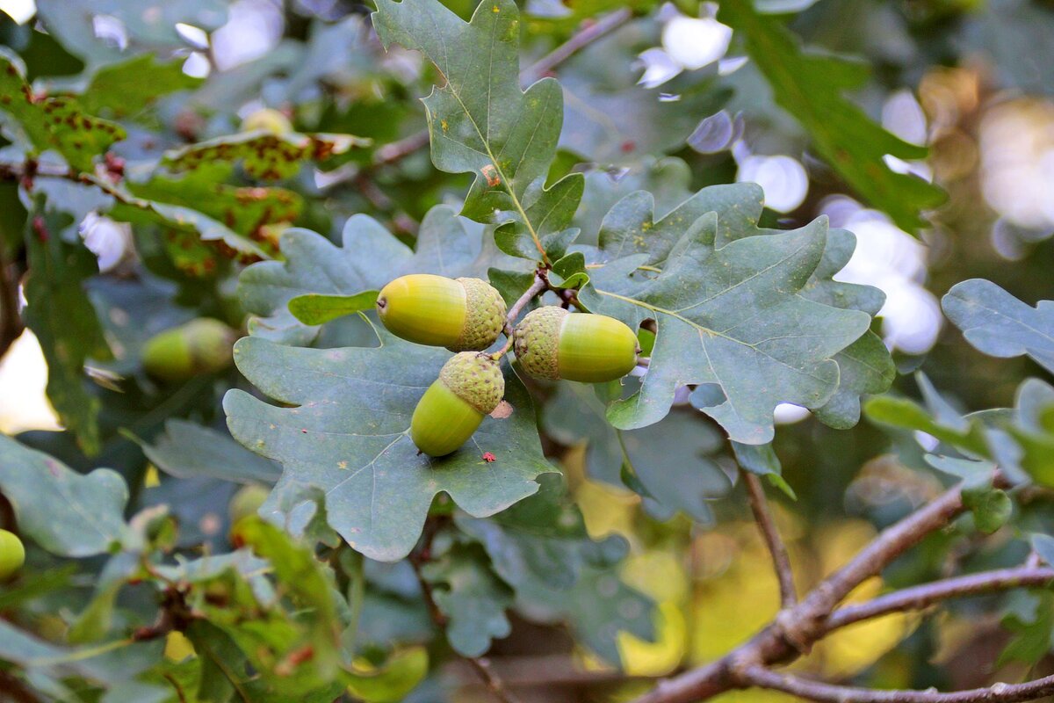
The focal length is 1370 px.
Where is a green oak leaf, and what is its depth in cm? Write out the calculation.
Location: (375, 438)
Edges: (230, 393), (537, 488)
Size in the image = sqrt((537 - 230)^2 + (488 - 393)^2) = 321 px
True size ≈ 6.9 cm
Distance from the camera = focal length * true size / size in the image = 1370 * 6.9 / 321 = 29.4 cm
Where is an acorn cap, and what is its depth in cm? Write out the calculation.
Location: (480, 315)
Edges: (475, 349), (484, 280)
Size in the image = sqrt((484 - 475)^2 + (349 - 280)^2) = 70 px
True size ≈ 1.5 cm
Distance from the camera = focal length * true size / size in the image = 1370 * 1.5 / 70 = 29.4 cm
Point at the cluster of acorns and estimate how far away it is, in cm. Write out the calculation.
Location: (480, 371)
Edges: (386, 327), (638, 350)
Size in the image = sqrt((638 - 386)^2 + (350 - 327)^2) = 253 px
True size ≈ 5.3 cm
Distance from the camera = focal length * true size / size in the image = 1370 * 5.3 / 253 = 28.7 cm
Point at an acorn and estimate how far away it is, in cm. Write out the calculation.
Location: (443, 311)
Edges: (378, 302), (504, 320)
Size in the image = sqrt((504 - 378)^2 + (320 - 302)^2) = 127 px
True size ≈ 2.7 cm
Distance from the camera = focal length * true size / size in the image = 1370 * 2.7 / 127 = 29.1 cm
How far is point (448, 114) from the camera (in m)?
0.307
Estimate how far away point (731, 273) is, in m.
0.301
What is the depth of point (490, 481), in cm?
28.8
